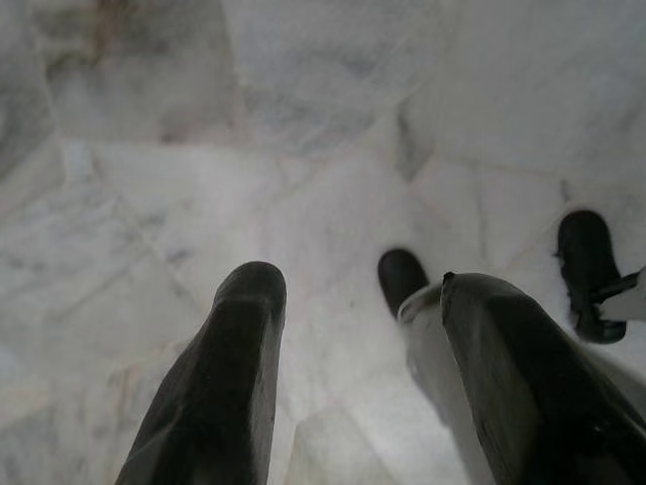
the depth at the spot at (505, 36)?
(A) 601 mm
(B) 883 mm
(A) 601 mm
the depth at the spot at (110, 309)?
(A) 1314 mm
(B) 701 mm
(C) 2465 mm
(B) 701 mm
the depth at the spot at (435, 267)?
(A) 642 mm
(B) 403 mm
(A) 642 mm
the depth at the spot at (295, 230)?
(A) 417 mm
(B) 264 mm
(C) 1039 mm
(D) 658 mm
(D) 658 mm
